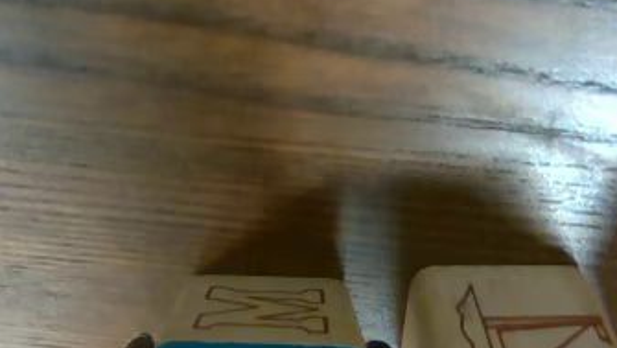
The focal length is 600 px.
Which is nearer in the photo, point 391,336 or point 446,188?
point 446,188

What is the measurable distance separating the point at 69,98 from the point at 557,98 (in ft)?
0.24

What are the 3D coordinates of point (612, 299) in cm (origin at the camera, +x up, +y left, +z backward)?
(-2.3, -5.7, -11.7)

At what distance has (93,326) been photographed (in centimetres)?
12.1

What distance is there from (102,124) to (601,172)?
3.13 inches

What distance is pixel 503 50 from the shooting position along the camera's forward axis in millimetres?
86

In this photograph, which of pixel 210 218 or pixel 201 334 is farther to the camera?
pixel 210 218

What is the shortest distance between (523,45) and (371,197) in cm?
3.4

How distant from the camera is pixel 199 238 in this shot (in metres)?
0.11

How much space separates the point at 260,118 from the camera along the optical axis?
9.2 centimetres

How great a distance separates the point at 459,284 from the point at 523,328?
0.01 m

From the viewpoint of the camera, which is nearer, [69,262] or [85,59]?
[85,59]

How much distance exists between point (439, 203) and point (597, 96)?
0.094ft

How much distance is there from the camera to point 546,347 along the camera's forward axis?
9.3cm

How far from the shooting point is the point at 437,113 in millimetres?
92

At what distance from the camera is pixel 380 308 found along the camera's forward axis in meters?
0.12

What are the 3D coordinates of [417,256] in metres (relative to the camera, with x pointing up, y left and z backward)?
(-0.015, -0.019, -0.110)

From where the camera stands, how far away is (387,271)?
0.11 metres

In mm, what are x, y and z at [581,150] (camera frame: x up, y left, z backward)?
(4, -42, -96)

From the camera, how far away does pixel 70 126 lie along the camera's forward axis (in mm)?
91

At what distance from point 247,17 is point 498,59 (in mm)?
36
